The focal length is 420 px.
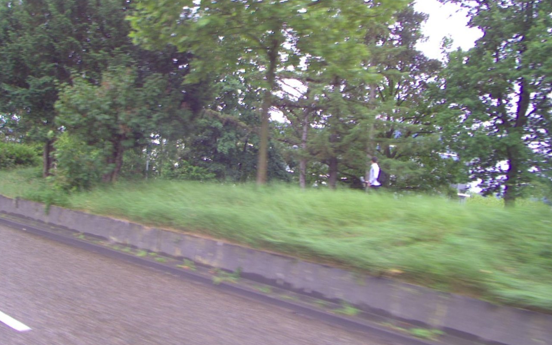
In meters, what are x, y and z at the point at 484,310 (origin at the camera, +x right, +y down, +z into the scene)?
(2.46, 1.59, 5.33)

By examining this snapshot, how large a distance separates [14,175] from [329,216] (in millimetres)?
12851

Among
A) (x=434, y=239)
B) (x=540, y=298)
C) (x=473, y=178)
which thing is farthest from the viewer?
(x=473, y=178)

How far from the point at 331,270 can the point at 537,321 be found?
2455 millimetres

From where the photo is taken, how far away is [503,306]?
207 inches

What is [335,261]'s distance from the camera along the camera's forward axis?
6390 mm

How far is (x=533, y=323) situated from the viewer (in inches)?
200

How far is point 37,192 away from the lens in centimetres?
1055

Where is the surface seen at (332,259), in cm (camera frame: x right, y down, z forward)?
(82, 124, 638)

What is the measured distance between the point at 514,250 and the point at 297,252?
2890 millimetres

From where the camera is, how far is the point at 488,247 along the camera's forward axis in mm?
5997

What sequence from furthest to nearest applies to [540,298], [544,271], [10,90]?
[10,90], [544,271], [540,298]

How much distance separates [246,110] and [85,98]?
67.4 feet

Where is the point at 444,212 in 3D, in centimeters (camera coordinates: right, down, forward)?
(267, 64, 716)

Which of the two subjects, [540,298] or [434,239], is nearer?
[540,298]

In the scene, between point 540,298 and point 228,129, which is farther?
point 228,129

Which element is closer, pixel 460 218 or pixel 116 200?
pixel 460 218

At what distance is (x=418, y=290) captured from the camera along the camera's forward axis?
5720mm

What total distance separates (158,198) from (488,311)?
6.43 meters

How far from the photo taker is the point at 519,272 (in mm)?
5676

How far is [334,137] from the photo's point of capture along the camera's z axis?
21951 millimetres

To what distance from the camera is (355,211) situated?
7.51 m

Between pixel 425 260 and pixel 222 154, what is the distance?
83.7 ft
